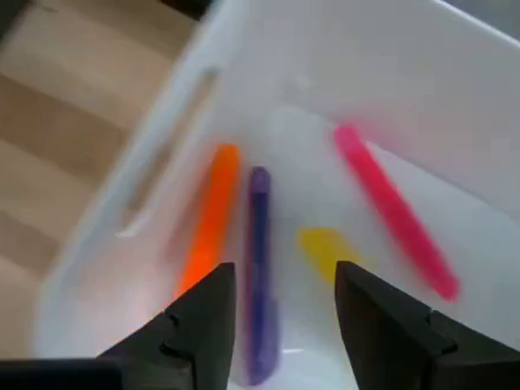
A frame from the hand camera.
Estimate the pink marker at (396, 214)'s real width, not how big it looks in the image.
0.014 metres
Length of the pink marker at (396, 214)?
0.094 metres
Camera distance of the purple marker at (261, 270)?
0.162 metres
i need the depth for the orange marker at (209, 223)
0.160 metres
